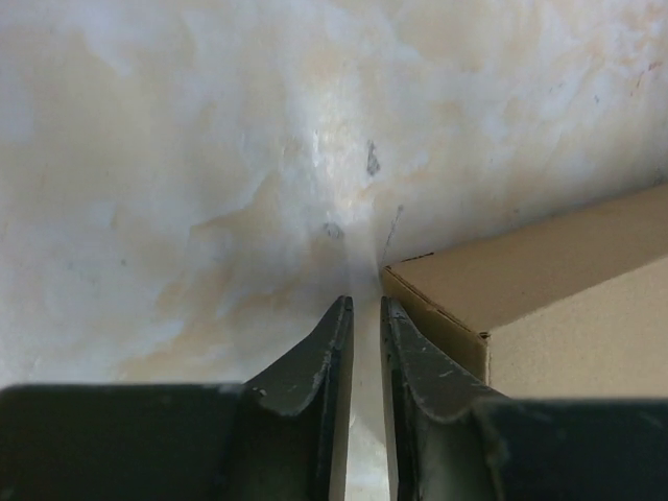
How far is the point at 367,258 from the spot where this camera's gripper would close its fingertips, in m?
0.017

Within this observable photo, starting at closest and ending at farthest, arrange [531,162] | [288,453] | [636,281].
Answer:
[288,453], [636,281], [531,162]

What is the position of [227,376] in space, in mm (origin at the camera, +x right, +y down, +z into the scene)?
(-33, 39, 144)

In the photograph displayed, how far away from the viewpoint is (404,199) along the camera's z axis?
0.150m

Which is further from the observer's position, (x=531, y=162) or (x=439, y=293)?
(x=531, y=162)

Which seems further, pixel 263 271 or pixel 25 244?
pixel 263 271

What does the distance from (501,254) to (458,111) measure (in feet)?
0.166

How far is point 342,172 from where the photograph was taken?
138mm

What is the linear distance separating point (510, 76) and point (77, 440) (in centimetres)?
16.1

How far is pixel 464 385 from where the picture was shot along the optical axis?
7.6 cm

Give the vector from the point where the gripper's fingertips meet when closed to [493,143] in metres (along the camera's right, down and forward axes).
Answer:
(0.046, -0.058, 0.008)

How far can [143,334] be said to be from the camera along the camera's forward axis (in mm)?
129

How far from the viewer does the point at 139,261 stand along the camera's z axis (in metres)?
0.123

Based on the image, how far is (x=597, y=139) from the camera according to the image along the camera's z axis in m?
0.177

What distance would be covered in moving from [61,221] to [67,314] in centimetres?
2.5

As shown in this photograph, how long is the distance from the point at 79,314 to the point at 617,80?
0.205 m

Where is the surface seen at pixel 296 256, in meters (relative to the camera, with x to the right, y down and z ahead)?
(-0.011, 0.002, 0.141)

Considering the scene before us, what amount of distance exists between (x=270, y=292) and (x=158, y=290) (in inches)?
1.26

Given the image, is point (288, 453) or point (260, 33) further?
point (260, 33)

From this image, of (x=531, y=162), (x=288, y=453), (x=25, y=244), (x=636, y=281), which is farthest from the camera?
(x=531, y=162)

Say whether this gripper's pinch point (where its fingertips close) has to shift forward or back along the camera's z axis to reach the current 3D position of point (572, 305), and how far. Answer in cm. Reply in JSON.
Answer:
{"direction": "back", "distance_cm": 2.5}

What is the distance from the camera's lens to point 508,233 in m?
0.167

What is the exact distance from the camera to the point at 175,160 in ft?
0.390

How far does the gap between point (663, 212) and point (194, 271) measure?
0.172 m

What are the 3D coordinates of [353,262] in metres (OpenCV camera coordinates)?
(0.007, 0.004, 0.149)

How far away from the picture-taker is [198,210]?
12.5 centimetres

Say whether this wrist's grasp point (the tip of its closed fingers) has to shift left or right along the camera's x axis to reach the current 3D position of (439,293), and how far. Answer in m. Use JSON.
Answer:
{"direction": "right", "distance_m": 0.021}
